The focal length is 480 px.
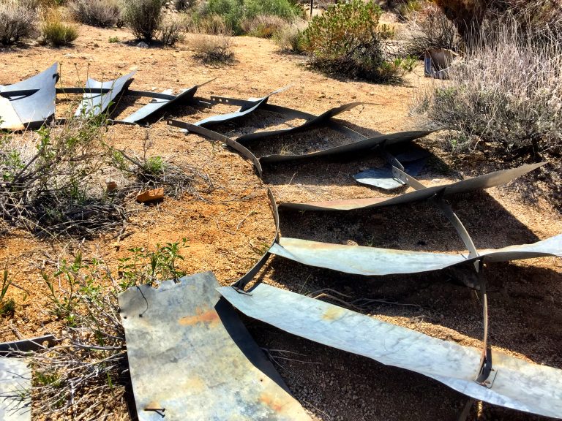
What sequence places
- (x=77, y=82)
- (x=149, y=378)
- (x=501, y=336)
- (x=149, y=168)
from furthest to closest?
1. (x=77, y=82)
2. (x=149, y=168)
3. (x=501, y=336)
4. (x=149, y=378)

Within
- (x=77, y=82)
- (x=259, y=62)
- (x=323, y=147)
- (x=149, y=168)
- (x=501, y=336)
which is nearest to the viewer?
(x=501, y=336)

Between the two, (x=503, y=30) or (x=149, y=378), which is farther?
(x=503, y=30)

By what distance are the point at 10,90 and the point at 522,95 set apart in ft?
17.7

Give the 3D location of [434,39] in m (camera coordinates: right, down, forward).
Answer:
(2.73, -3.06, 8.60)

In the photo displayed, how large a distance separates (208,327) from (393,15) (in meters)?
15.8

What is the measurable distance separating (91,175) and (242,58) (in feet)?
17.9

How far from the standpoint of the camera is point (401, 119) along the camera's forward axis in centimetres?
568

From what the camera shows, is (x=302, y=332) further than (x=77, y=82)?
No

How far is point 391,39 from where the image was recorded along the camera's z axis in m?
9.26

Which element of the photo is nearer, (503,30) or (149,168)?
(149,168)

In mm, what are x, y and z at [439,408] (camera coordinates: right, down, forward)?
(738, 922, 2248)

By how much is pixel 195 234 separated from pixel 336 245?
1001 millimetres

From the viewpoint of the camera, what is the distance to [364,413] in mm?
2225

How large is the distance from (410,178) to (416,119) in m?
1.36

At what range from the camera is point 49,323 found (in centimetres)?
255

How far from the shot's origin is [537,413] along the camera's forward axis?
6.17 feet

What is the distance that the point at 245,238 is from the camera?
343cm

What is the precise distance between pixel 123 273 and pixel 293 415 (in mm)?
1411

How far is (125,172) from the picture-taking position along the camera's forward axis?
13.0ft

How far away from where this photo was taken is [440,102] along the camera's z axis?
503cm

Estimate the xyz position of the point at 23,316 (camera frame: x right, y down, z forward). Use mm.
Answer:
(-1375, 568, 2574)

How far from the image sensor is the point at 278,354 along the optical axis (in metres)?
2.47
